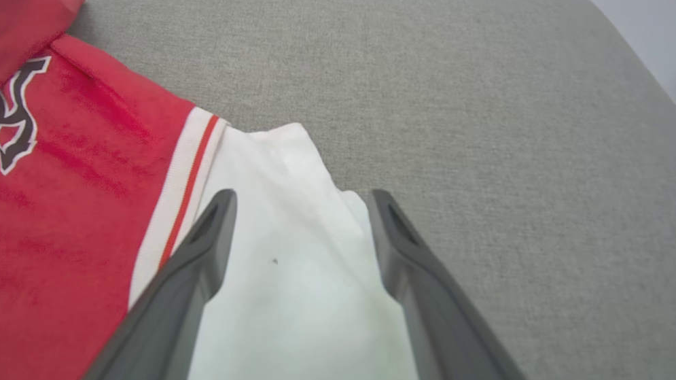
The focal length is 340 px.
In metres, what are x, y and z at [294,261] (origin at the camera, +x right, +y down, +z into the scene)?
(-0.019, 0.032, 0.148)

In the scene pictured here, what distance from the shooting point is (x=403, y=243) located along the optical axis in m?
0.09

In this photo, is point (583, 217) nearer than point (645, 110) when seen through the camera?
Yes

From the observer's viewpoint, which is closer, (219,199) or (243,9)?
(219,199)

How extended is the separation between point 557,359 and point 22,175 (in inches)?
10.19

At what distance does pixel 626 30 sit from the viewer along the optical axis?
590mm

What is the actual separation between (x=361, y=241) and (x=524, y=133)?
13.4cm

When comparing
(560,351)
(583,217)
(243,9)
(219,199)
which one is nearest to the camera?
(219,199)

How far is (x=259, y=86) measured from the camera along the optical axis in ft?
0.65

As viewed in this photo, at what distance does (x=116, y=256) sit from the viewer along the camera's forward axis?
13.4 cm

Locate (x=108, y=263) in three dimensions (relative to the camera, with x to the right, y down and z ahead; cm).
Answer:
(-9.9, 3.2, 13.2)

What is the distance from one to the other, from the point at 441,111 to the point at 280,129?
0.10 meters

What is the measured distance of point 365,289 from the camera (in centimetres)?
14.7

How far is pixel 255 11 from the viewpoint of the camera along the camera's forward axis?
0.24 meters

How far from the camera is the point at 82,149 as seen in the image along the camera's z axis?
0.486ft

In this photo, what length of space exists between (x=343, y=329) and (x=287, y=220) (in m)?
0.05

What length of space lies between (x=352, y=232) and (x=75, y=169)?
138 mm

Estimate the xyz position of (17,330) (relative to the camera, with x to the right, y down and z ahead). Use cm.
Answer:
(-12.7, 5.6, 11.5)

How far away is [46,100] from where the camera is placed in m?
0.15

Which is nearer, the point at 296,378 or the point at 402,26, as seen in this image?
the point at 296,378

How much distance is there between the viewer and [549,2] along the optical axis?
1.051 ft

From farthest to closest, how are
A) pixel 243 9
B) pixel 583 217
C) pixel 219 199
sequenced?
pixel 243 9
pixel 583 217
pixel 219 199
